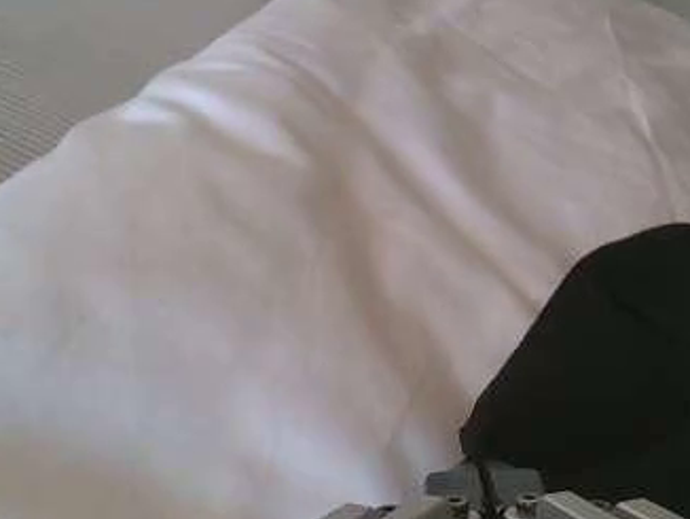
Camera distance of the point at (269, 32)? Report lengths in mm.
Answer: about 531 millimeters
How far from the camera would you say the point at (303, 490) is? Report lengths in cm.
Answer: about 22.6 centimeters
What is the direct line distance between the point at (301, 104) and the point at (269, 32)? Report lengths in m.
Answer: about 0.114 meters
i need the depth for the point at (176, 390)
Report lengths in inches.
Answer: about 9.4 inches
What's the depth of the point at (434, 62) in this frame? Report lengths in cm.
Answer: about 60.6 centimeters
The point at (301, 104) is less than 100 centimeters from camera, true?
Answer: yes
